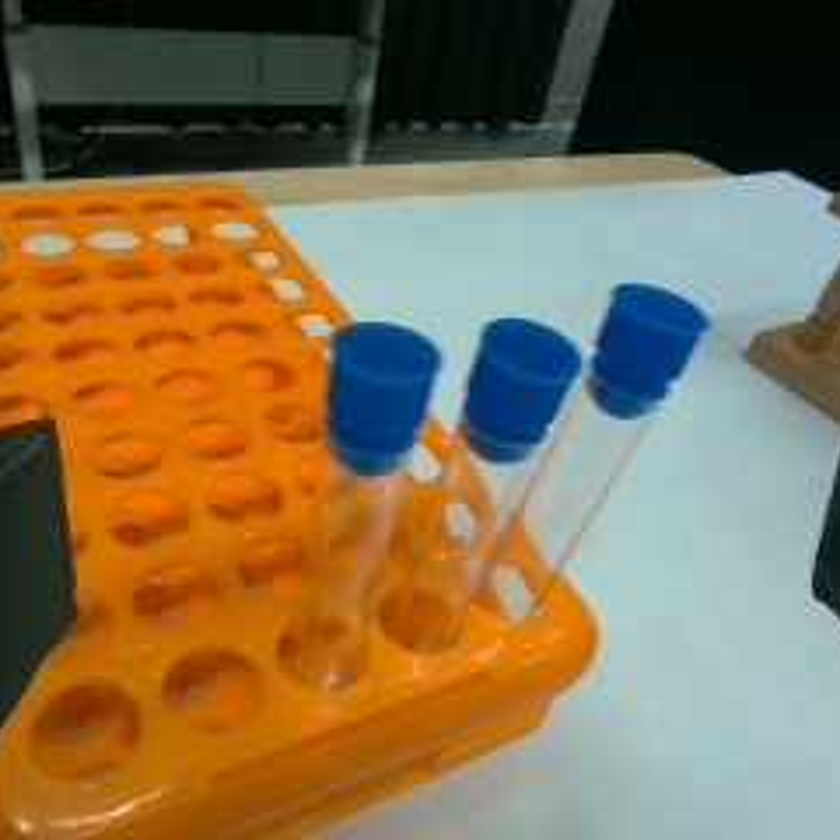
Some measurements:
The maximum extent of the blue cap at x=383, y=362 is roughly one inch.
distance from the blue-capped tube at x=526, y=362 to the orange rack at x=131, y=316 is roughly six inches
For the blue-capped tube at x=526, y=362 versus the orange rack at x=131, y=316, closer to the camera is the blue-capped tube.
